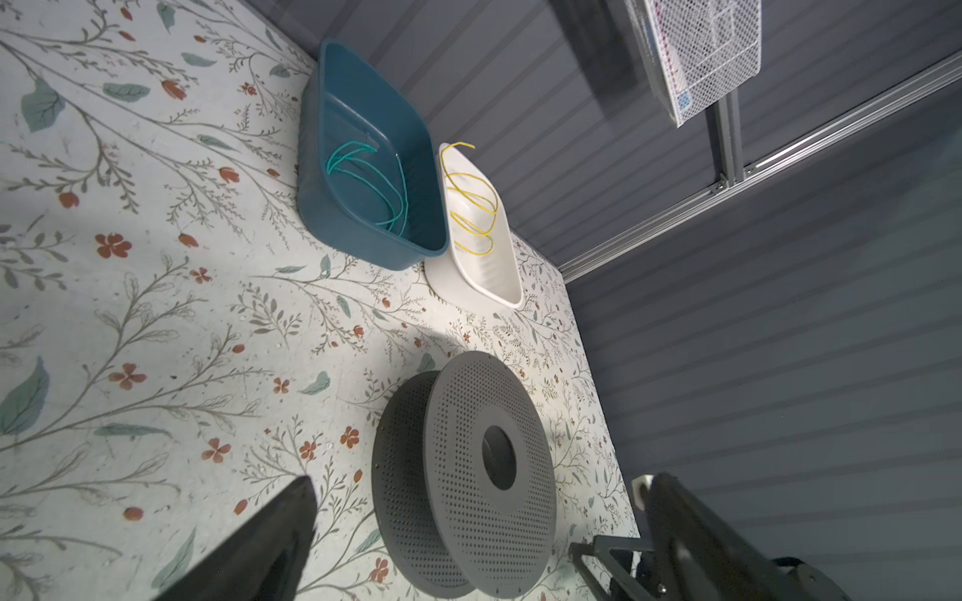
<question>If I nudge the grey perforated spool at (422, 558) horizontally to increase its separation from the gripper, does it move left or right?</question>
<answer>left</answer>
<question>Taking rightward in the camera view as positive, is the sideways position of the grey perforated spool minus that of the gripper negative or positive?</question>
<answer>negative</answer>
